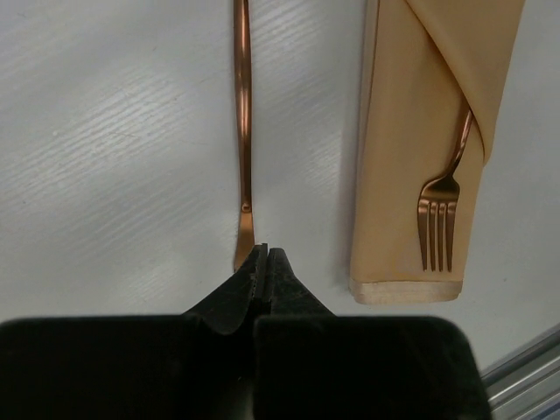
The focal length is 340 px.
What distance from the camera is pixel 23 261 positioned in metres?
0.192

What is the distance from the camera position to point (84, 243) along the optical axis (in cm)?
19.6

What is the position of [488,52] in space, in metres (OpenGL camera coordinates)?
(0.115, 0.090, -0.188)

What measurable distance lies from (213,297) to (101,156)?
13.5cm

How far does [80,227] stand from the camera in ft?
0.632

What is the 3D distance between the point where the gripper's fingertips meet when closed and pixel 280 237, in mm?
71

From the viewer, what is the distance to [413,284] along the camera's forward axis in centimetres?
22.9

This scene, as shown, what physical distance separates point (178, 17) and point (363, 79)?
0.103 meters

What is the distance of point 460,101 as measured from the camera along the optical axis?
0.648 ft

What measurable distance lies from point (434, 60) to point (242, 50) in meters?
0.105

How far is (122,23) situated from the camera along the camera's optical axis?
16.6cm

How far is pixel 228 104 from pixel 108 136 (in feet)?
0.218

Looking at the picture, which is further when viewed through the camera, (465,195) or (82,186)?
(465,195)

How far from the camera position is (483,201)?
9.56 inches

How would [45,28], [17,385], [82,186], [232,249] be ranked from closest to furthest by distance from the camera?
[17,385]
[45,28]
[82,186]
[232,249]

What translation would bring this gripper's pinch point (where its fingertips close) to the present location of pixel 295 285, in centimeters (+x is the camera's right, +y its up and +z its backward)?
(0.9, -0.4, 5.2)

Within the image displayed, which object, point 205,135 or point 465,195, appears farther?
point 465,195

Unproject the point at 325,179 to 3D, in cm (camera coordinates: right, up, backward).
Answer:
(2.7, 2.2, -21.4)

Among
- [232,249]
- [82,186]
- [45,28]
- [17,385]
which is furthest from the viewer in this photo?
[232,249]

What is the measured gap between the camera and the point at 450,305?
0.883ft

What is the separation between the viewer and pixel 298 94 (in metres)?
0.194

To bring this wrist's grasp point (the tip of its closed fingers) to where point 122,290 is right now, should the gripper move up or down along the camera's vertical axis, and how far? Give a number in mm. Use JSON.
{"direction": "down", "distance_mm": 31}

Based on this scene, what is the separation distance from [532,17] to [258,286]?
23.8cm

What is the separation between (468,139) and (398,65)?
6.6cm

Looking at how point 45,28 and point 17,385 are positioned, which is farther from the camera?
point 45,28

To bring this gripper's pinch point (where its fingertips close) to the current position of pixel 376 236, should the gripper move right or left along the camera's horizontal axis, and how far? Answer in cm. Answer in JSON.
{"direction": "right", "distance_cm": 6.5}

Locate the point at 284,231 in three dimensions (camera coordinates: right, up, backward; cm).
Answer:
(0.1, -1.1, -21.9)
